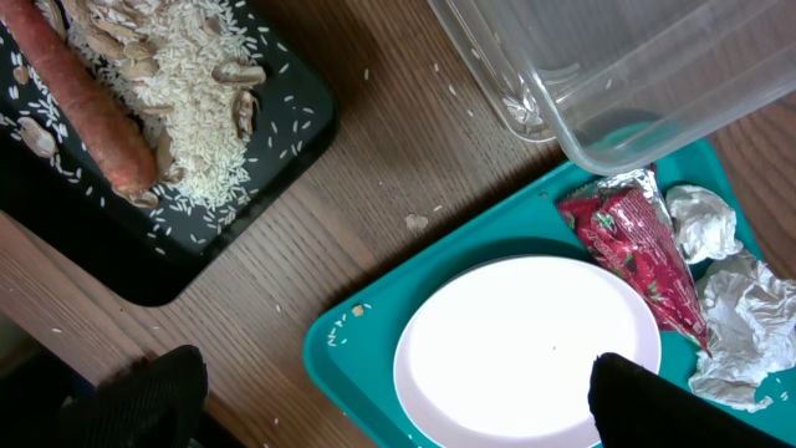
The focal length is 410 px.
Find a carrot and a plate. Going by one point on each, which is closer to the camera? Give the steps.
Carrot: at (120, 151), depth ≈ 22.1 cm
Plate: at (510, 331), depth ≈ 29.3 cm
Compare the depths: 22.1 < 29.3
Closer to the camera: carrot
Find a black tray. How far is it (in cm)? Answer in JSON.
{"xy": [97, 234], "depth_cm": 26.3}
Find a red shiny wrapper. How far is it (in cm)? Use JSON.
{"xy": [626, 237], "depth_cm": 23.7}
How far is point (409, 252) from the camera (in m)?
0.279
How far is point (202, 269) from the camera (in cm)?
24.4
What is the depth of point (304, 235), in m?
0.277
